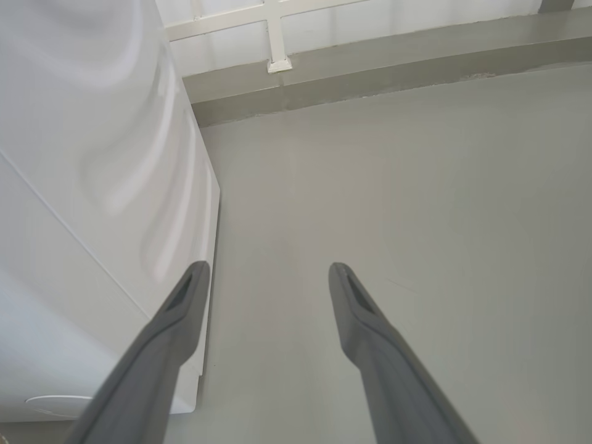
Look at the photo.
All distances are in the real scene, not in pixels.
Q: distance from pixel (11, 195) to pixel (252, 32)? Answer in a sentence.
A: Going straight from pixel (11, 195) to pixel (252, 32) covers 0.62 metres.
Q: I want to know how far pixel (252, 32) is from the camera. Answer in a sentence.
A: Pixel (252, 32) is at a depth of 0.60 metres.
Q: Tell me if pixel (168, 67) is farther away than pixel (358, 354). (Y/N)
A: Y
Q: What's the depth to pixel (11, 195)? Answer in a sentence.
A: Relative to the camera, pixel (11, 195) sits at a depth of 0.11 metres.
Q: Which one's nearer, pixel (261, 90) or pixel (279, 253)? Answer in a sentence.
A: For pixel (261, 90) versus pixel (279, 253), closer to the camera is pixel (279, 253).
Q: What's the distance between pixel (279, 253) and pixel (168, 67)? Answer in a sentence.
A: The vector from pixel (279, 253) to pixel (168, 67) has a length of 0.26 metres.
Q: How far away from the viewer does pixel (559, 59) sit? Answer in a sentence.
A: From the lens, pixel (559, 59) is about 0.64 metres away.
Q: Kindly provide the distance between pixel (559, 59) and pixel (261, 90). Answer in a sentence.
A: The estimated distance from pixel (261, 90) to pixel (559, 59) is 0.60 metres.
